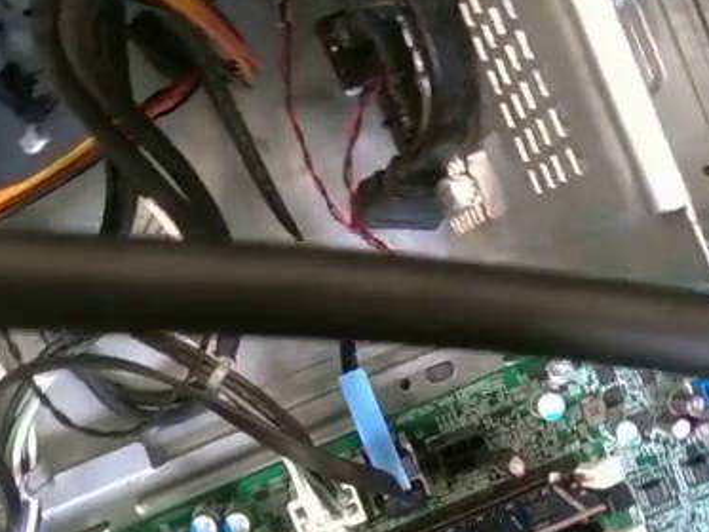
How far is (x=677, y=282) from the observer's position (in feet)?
0.343

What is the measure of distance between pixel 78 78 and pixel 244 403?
7.4cm

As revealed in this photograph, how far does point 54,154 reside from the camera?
0.224 metres

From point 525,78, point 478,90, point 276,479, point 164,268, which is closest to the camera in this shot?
point 164,268

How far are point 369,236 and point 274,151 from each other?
0.039 m

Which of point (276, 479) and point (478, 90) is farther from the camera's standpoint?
point (276, 479)

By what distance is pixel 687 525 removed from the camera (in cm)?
22.5

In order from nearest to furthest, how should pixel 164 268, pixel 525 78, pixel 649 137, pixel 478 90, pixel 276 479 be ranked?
1. pixel 164 268
2. pixel 649 137
3. pixel 525 78
4. pixel 478 90
5. pixel 276 479

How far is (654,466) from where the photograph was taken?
226 millimetres

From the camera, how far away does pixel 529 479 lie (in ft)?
0.717

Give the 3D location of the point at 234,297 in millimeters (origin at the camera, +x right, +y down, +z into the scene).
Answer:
(-8, 2, 52)

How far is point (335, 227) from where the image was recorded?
0.762 feet

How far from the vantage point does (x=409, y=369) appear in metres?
0.233

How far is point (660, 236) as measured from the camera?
103 mm

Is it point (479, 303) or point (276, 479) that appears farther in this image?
point (276, 479)

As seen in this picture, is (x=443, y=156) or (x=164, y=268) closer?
(x=164, y=268)

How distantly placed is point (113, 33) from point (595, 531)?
7.41 inches

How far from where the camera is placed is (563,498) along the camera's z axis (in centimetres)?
20.1

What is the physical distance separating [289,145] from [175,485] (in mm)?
110

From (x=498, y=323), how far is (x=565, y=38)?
0.061m

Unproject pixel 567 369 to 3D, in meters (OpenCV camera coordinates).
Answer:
(0.063, 0.031, 0.224)

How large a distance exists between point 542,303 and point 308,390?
179 millimetres

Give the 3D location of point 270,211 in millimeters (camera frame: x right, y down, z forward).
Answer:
(-26, -16, 230)
